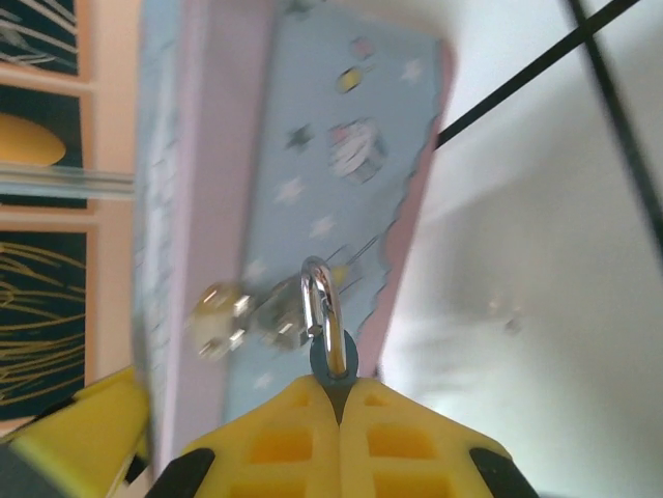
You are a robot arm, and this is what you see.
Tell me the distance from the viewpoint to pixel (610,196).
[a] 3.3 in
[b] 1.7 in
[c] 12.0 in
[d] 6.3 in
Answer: [a] 3.3 in
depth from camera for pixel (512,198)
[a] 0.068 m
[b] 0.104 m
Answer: [b] 0.104 m
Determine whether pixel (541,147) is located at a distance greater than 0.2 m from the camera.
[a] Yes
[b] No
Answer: [b] No
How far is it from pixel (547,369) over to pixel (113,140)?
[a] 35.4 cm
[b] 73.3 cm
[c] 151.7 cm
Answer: [b] 73.3 cm
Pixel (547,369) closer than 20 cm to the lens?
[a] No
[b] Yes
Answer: [b] Yes
